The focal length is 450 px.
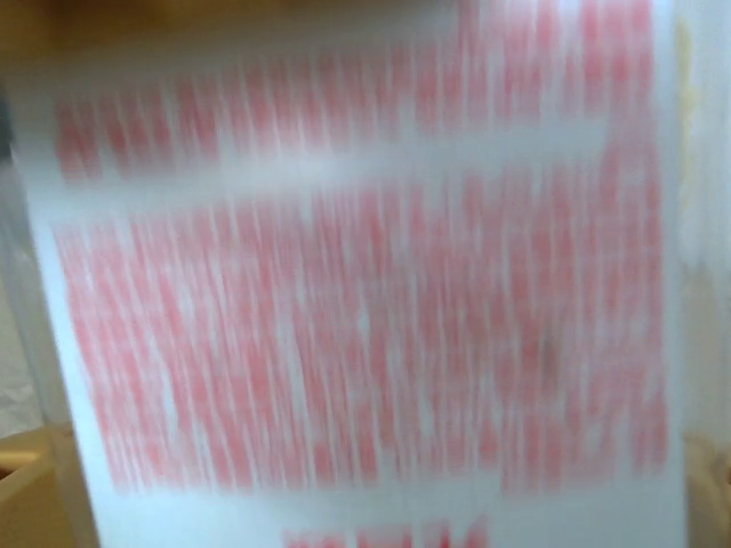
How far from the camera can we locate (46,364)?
437mm

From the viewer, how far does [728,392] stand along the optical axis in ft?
1.400

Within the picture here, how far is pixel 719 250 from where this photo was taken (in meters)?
0.528

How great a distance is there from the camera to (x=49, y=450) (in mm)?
74

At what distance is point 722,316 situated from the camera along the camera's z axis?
49.5cm

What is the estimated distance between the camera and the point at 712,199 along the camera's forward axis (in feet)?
1.705

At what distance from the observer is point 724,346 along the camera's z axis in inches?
18.35

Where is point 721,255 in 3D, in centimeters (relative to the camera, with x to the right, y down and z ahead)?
(42.4, -1.9, 52.7)

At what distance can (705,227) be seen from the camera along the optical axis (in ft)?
1.749

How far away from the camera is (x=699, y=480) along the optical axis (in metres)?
0.068
